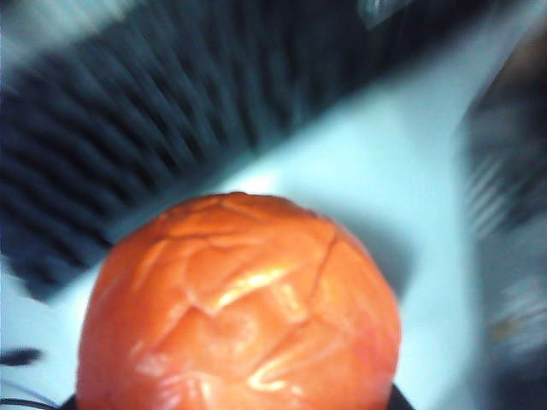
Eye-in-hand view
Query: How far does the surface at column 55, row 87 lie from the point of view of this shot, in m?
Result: The camera is 0.241 m from the surface at column 55, row 87.
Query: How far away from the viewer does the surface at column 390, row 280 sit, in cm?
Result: 28.4 cm from the camera.
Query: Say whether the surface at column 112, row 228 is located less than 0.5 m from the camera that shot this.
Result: yes
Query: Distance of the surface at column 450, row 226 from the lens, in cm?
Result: Around 27.8 cm.
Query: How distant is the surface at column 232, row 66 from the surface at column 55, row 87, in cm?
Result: That's roughly 11.1 cm.
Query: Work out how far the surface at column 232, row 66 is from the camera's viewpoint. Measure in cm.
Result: 24.1 cm from the camera.
